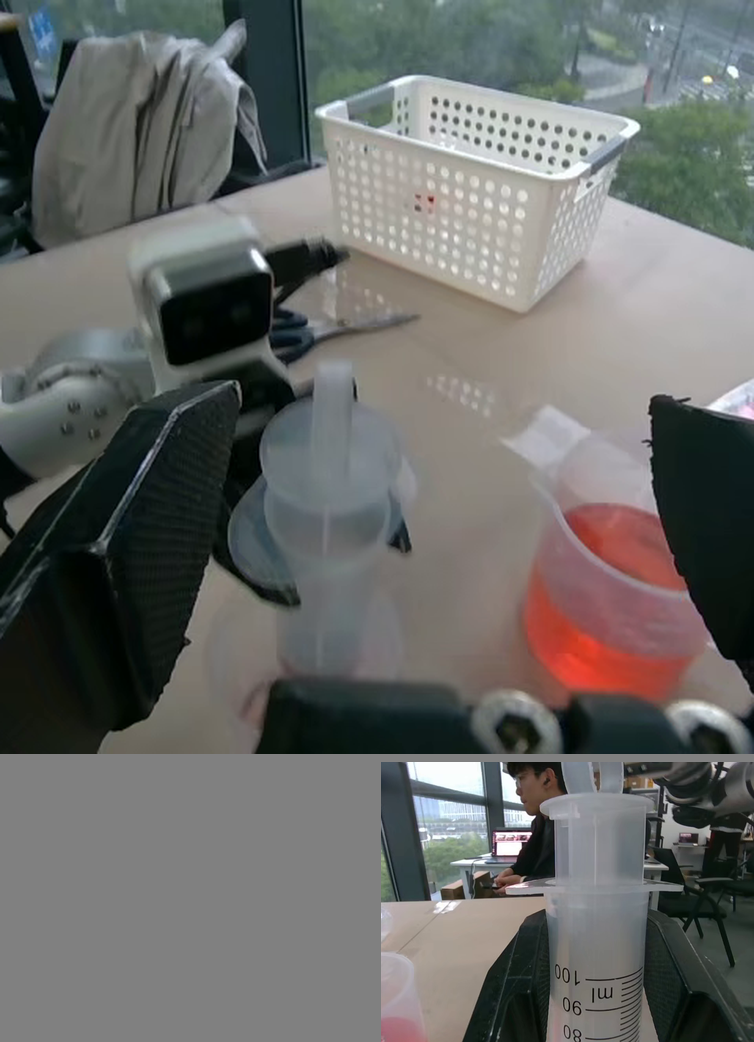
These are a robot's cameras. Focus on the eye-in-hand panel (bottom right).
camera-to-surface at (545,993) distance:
7.5 centimetres
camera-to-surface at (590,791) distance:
8.0 centimetres
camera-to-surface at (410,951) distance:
36.7 centimetres
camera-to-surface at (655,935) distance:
7.9 centimetres
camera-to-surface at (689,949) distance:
6.7 centimetres
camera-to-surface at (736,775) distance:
30.4 centimetres
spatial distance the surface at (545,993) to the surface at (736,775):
37.5 centimetres
